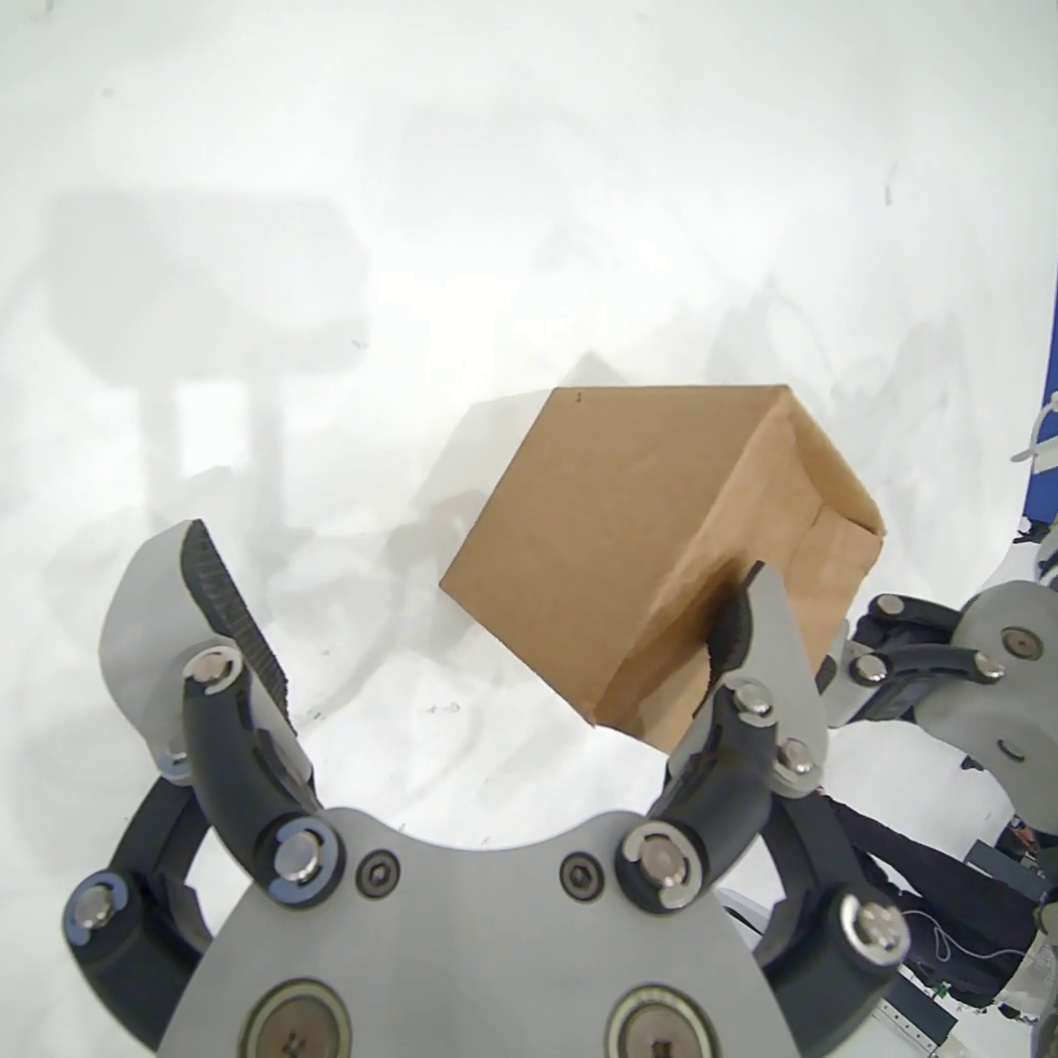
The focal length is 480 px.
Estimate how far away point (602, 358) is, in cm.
17.1
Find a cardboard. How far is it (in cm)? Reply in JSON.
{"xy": [635, 505], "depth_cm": 12.1}
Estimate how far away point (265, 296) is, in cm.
12.0
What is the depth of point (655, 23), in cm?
14.4
